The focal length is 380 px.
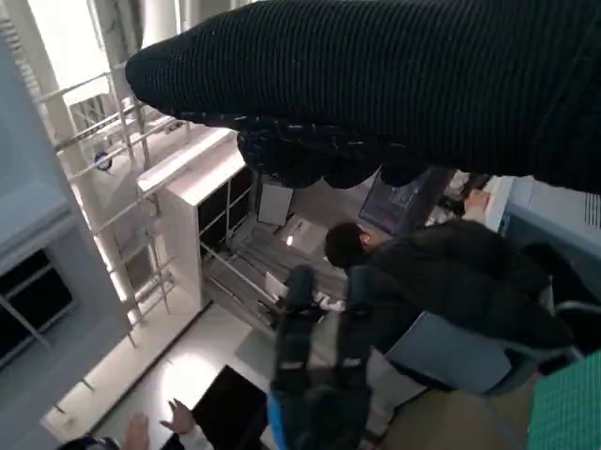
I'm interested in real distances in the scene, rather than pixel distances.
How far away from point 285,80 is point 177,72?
23 mm

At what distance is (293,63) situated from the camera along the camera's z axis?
0.061 m

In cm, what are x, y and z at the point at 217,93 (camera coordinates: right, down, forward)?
(-1.5, -2.4, 7.0)

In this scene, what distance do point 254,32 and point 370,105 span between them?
0.024 metres

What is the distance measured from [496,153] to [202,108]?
0.052 m

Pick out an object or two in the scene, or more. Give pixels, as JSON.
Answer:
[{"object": "person", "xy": [441, 282]}]

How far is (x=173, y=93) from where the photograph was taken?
0.073 metres

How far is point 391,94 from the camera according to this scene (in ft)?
0.188

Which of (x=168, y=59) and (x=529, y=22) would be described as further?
(x=168, y=59)

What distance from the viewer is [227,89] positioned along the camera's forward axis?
0.225 feet

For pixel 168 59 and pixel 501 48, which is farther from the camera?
pixel 168 59

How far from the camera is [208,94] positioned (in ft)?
0.231

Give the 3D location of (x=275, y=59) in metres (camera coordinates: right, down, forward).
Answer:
(-0.004, -0.027, 0.062)

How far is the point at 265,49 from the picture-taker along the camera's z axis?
6.3 cm

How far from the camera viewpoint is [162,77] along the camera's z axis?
0.073 m

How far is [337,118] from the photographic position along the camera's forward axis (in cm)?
6.2
